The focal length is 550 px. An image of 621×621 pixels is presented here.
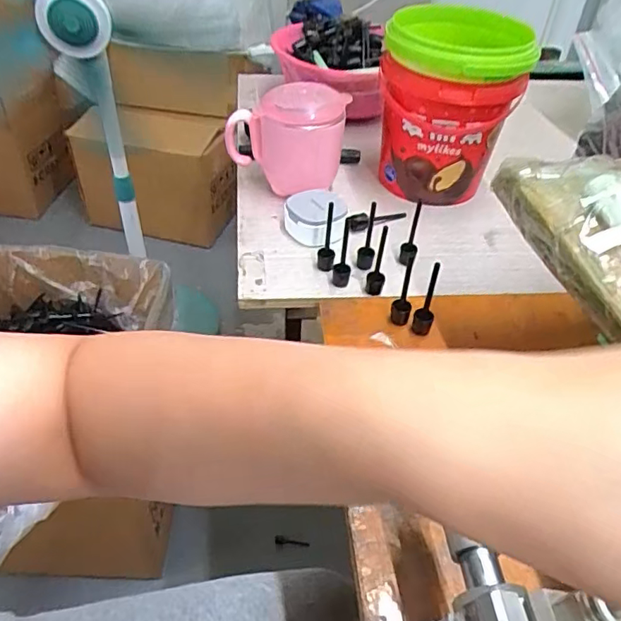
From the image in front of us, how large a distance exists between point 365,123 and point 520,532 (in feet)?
2.070

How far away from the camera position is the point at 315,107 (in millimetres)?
479

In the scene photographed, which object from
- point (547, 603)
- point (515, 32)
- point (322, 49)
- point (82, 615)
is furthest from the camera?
point (322, 49)

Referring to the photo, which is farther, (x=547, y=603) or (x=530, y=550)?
(x=547, y=603)

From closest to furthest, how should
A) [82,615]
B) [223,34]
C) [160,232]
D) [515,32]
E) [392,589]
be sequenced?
[392,589] < [82,615] < [515,32] < [223,34] < [160,232]

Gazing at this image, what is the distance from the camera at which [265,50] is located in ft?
3.437

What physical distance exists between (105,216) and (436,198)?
1375 millimetres

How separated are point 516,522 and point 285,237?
0.415 meters

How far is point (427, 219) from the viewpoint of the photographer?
0.533 metres

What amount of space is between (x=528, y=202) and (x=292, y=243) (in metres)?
0.228

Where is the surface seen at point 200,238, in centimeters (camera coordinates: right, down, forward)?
(-33.9, -22.0, 167.6)

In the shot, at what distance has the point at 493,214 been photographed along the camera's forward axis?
538 mm

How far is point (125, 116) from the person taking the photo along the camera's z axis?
1689 mm

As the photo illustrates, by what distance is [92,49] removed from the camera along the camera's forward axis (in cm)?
83.6

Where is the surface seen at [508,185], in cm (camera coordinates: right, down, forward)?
(12.2, -7.7, 33.5)

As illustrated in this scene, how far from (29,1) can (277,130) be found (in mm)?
600

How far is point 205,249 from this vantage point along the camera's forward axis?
1.705 meters

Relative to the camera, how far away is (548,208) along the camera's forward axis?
0.303 meters

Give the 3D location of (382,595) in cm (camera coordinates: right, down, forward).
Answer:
(3.6, 14.5, 27.7)

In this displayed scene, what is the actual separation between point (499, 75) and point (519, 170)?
176 mm

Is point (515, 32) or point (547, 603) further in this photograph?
point (515, 32)

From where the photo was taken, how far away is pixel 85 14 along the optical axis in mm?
790

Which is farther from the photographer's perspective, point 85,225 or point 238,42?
point 85,225
